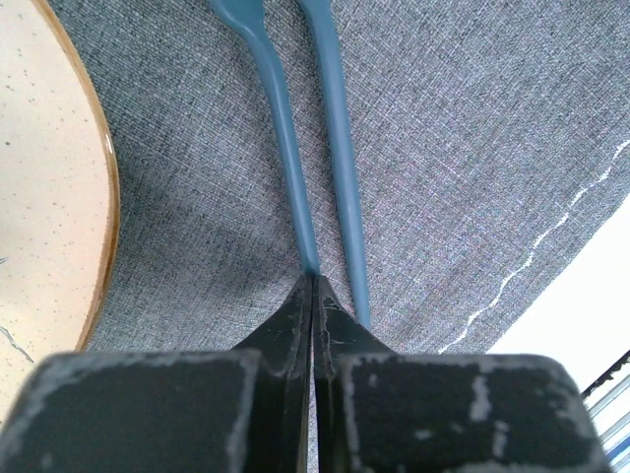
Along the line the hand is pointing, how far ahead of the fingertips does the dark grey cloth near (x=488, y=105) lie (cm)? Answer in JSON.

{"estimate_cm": 4.5}

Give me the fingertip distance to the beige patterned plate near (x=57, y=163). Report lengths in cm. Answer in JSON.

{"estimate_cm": 9.2}

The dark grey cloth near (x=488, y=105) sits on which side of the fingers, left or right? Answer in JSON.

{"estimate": "right"}

